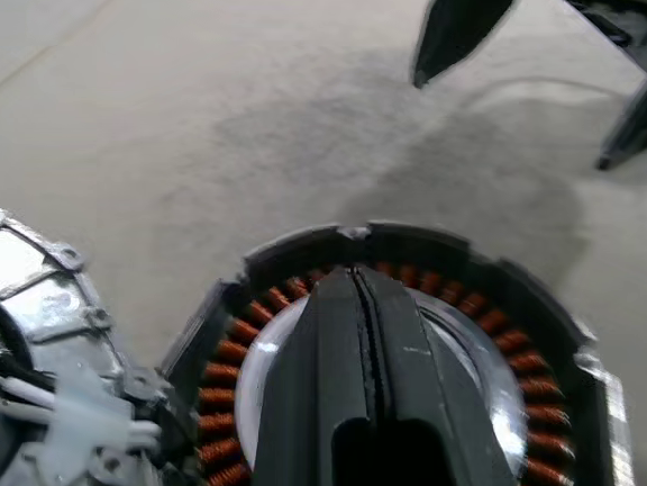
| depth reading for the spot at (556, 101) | 21 centimeters |
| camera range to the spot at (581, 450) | 9 centimeters |
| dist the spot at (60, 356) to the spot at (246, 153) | 13 centimeters |
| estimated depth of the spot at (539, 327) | 11 centimeters |
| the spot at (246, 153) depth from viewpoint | 20 centimeters |
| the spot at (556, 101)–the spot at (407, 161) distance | 9 centimeters |
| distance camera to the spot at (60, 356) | 9 centimeters |
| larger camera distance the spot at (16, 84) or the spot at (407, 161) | the spot at (16, 84) |
